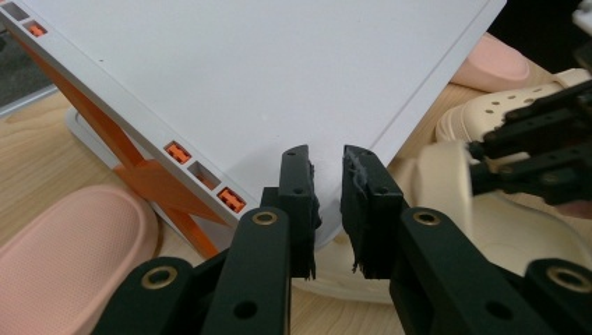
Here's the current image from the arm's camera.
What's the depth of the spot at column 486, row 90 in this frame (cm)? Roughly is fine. 41 centimeters
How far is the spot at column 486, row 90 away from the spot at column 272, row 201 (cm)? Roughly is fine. 44 centimeters
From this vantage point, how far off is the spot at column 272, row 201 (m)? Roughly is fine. 0.09 meters
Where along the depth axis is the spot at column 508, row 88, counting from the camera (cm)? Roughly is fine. 41 centimeters
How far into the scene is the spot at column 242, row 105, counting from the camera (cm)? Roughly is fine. 12 centimeters
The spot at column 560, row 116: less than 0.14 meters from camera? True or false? false
